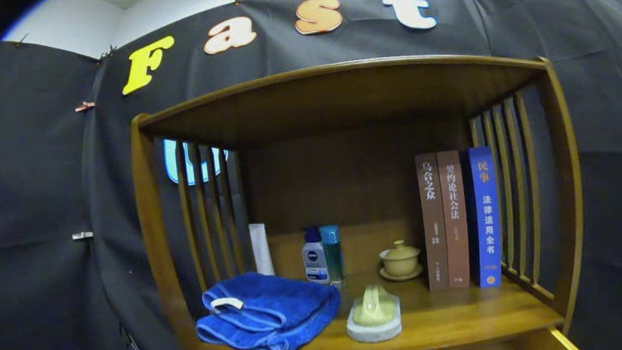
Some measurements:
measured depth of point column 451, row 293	403 millimetres
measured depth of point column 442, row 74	332 millimetres
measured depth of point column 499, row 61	280 millimetres
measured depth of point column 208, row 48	1152 millimetres
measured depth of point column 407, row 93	415 millimetres
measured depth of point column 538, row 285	309 millimetres
